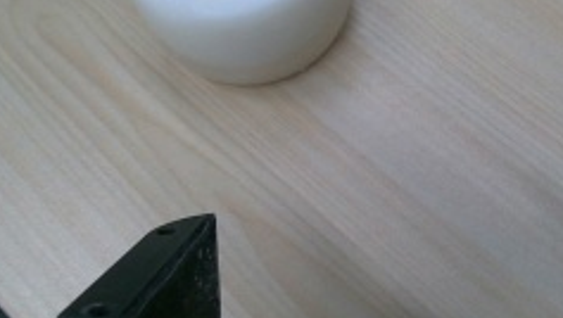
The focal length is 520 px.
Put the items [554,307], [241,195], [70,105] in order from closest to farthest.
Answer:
[554,307] < [241,195] < [70,105]

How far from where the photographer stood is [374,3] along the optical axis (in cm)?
17.8

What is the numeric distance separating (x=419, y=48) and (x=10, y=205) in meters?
0.140

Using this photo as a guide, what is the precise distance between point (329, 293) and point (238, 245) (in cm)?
3.1

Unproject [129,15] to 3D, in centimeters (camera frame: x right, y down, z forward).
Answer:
(-5.2, -4.9, 19.4)

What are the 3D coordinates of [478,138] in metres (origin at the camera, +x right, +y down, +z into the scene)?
(0.061, -0.006, 0.155)

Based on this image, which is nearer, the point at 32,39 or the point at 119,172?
the point at 119,172

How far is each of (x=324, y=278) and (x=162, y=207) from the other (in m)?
0.055

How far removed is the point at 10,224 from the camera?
173mm

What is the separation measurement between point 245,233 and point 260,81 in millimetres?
48

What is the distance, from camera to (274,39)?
0.149 m

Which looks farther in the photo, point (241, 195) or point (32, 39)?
point (32, 39)

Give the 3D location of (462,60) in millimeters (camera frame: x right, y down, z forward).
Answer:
(59, -32, 165)

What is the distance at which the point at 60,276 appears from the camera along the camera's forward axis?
0.163m

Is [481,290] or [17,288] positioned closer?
[481,290]

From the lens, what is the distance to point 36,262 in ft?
0.547

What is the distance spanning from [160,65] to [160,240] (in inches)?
4.31

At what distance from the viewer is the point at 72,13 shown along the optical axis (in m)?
0.198

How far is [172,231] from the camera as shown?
90mm

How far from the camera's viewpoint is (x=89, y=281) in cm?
16.1

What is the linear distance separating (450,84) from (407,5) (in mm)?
33

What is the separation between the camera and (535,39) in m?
0.163

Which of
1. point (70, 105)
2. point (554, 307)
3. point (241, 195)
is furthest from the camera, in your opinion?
point (70, 105)
